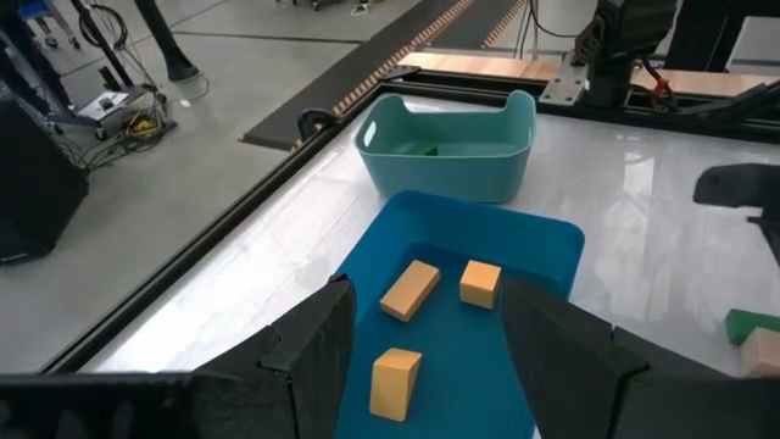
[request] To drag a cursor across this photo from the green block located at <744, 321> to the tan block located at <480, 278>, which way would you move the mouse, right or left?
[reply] Left.
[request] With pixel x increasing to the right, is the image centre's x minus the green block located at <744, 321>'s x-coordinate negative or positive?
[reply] Negative.
